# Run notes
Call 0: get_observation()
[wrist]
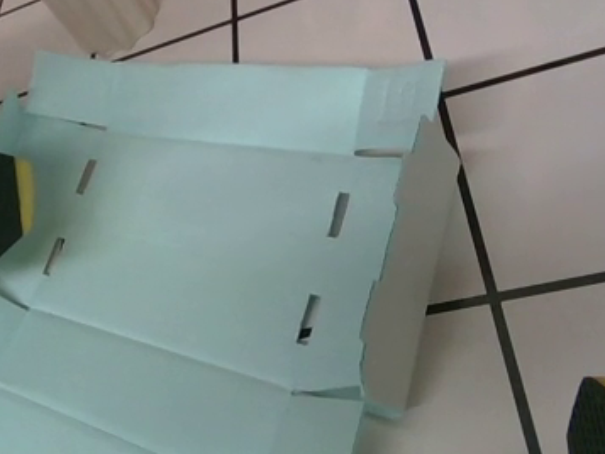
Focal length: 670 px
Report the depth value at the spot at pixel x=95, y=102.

Approx. 38.8 cm.

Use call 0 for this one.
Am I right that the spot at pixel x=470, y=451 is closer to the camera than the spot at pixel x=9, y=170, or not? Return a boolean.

True

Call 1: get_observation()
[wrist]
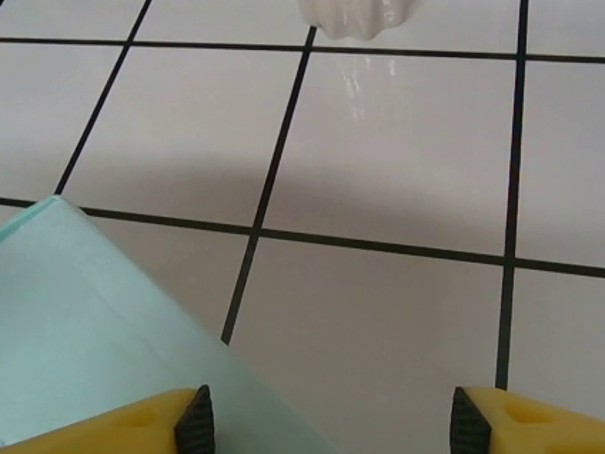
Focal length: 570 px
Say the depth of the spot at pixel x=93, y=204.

Approx. 25.6 cm.

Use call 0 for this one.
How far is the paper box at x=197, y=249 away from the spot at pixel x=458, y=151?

Approx. 12.4 cm.

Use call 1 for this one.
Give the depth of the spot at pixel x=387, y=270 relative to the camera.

Approx. 21.4 cm.

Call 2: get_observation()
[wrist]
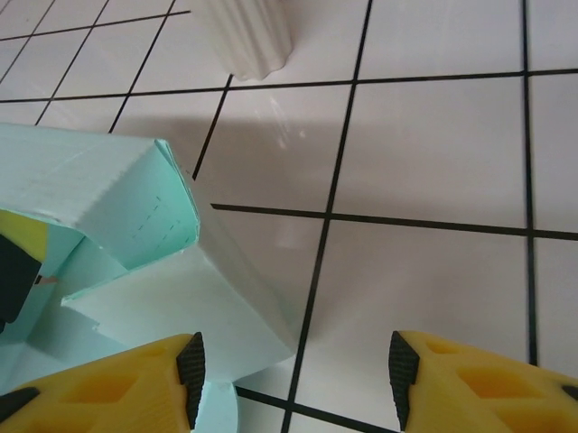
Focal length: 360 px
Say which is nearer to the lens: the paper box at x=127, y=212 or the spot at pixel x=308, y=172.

The paper box at x=127, y=212.

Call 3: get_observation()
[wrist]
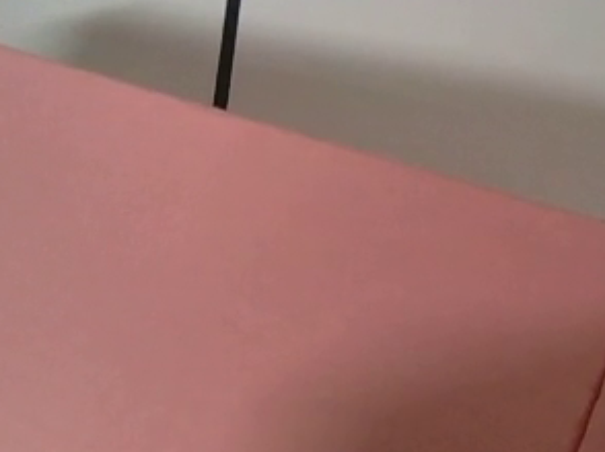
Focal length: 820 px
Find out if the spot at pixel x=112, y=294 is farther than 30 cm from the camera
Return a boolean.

False

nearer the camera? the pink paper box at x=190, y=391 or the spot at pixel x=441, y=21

The pink paper box at x=190, y=391.

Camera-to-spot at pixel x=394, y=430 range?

Approx. 9.7 cm.

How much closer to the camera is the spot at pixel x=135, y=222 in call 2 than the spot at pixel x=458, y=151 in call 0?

18.2 cm.

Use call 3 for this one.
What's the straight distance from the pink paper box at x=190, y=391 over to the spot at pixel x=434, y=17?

Approx. 8.4 cm.

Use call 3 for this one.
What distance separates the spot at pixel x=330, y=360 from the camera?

Approx. 10.4 cm.

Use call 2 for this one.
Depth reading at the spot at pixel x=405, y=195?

Approx. 19.6 cm.

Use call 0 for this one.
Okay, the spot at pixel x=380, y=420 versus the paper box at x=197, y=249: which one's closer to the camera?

The spot at pixel x=380, y=420.

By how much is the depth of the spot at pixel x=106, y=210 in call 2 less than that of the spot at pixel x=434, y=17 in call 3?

5.2 cm.

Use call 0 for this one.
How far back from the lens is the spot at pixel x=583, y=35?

Approx. 30.0 cm.

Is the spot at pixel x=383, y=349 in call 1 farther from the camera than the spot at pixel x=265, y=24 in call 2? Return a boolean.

False

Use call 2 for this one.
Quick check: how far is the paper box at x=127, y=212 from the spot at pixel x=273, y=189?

Approx. 12.3 cm.

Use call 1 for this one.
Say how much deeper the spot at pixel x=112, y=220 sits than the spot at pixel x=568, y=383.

Approx. 6.6 cm.

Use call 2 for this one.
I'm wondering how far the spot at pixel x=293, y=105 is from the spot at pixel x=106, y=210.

Approx. 17.3 cm.

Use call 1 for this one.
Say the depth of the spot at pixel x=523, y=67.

Approx. 24.4 cm.

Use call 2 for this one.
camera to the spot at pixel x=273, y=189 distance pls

Approx. 22.3 cm.

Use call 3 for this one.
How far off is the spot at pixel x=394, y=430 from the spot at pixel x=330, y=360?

Approx. 1.3 cm.

